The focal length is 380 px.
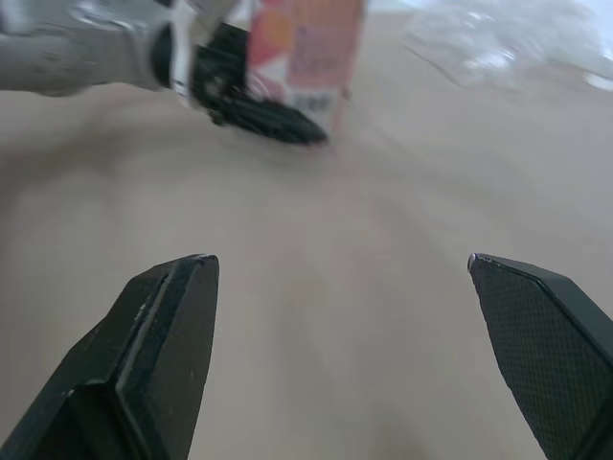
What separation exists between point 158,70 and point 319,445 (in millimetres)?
256

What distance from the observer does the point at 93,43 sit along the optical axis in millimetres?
241

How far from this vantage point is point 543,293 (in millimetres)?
70

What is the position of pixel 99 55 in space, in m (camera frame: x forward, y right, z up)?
(0.247, -0.141, 0.119)

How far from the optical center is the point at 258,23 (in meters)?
0.239

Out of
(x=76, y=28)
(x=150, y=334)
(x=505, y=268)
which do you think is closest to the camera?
(x=150, y=334)

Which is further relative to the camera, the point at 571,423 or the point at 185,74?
the point at 185,74

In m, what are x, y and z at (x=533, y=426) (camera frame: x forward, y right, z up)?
(0.073, 0.045, -0.039)

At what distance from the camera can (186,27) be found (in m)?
0.242

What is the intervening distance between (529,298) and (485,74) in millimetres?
446

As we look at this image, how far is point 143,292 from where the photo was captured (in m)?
0.069

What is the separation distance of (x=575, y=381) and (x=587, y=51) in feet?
1.937

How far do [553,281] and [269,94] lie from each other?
0.747 ft

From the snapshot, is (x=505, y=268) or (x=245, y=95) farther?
(x=245, y=95)

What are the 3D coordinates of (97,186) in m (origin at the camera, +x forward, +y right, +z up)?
(0.227, -0.130, 0.028)

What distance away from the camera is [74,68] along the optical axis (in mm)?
246

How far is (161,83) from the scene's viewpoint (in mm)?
270

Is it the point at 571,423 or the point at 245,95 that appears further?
the point at 245,95

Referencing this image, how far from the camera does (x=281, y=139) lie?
272 mm

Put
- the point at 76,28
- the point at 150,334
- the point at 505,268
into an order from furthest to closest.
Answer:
the point at 76,28, the point at 505,268, the point at 150,334

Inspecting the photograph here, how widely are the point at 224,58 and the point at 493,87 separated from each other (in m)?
0.308

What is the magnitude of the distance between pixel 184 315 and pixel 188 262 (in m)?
0.015

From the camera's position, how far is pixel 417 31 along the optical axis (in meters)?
0.537
